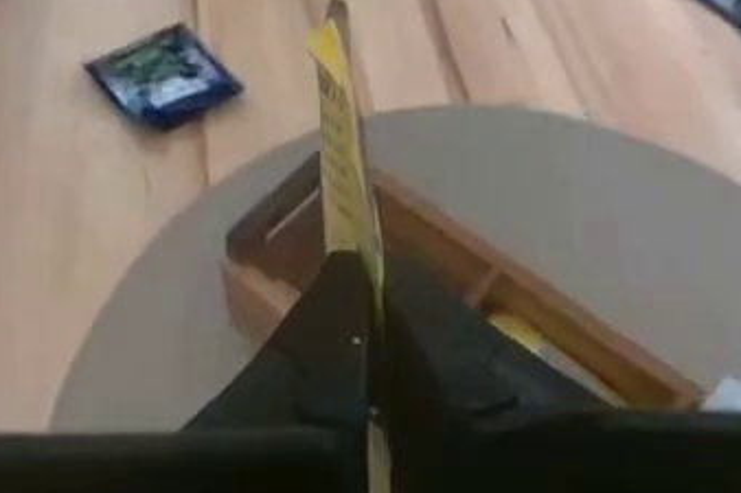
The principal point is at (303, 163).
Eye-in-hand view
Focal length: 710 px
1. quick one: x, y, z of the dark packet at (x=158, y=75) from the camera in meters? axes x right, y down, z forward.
(-0.077, -0.050, 0.395)
